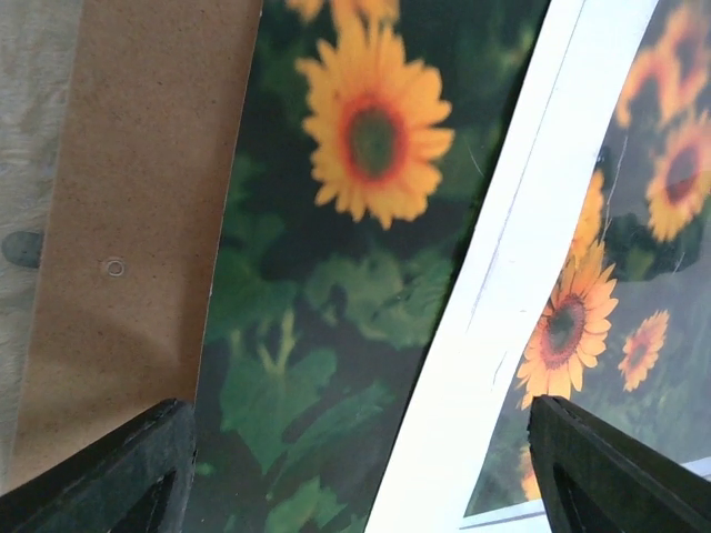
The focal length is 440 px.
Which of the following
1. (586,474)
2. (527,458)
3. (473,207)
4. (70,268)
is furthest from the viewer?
(527,458)

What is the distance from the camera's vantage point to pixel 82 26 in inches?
3.26

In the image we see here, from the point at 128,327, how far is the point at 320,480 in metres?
0.080

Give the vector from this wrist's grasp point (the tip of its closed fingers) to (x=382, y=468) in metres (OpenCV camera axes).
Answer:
(0.008, 0.037, 0.058)

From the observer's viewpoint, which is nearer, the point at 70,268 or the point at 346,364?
the point at 70,268

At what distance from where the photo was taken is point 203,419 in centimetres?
11.5

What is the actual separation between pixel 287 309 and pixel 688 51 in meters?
0.190

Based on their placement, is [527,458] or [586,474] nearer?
[586,474]

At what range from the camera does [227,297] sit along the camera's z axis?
0.109 meters

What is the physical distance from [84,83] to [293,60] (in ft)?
0.144

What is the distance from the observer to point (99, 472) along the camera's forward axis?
0.064 metres

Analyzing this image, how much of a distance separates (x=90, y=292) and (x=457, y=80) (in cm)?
11.0

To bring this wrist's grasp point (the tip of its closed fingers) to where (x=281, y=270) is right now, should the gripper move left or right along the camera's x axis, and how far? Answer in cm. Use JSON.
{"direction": "left", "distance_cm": 2.1}

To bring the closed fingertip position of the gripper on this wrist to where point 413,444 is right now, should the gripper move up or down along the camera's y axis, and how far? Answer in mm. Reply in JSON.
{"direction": "down", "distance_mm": 31}

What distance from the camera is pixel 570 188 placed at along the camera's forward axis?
162mm

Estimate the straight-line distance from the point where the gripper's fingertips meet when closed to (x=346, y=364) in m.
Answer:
0.038

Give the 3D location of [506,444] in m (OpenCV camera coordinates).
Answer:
(0.065, 0.077, 0.187)

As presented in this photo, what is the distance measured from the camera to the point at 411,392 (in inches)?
5.92

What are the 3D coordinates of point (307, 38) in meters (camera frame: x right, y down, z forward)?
(-0.012, -0.054, 0.101)

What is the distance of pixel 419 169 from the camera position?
0.127 meters

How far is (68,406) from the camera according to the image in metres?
0.099

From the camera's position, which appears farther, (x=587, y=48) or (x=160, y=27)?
(x=587, y=48)

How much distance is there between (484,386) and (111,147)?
0.484ft

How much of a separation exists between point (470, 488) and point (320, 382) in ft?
0.323

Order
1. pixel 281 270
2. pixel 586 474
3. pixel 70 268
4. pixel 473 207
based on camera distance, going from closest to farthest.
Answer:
pixel 586 474 < pixel 70 268 < pixel 281 270 < pixel 473 207

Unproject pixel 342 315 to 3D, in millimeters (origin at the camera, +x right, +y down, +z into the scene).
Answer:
(-4, 14, 128)

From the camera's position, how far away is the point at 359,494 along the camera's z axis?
0.151 meters
